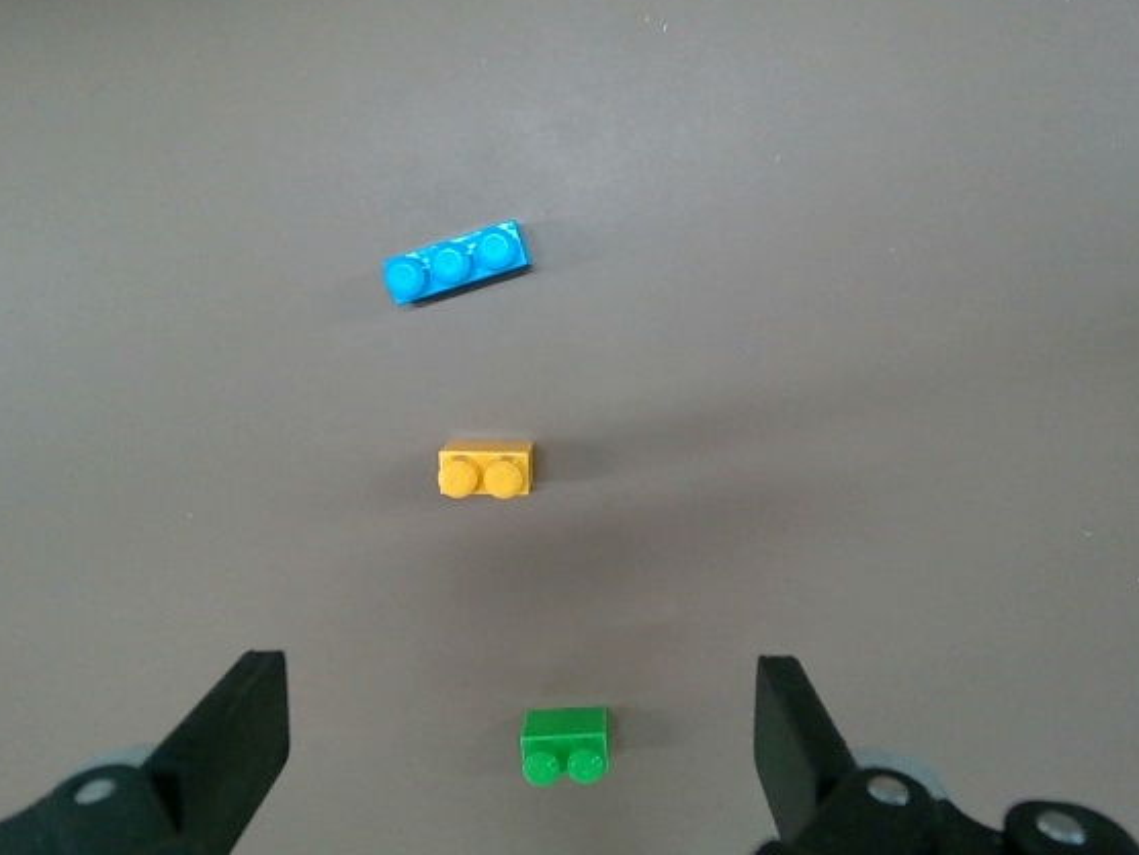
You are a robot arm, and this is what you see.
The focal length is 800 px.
The distance between the lens and the green brick is 0.575 meters.
The distance between the lens and the yellow block is 0.550 meters.
Edge to edge, the green brick spans 0.064 meters.
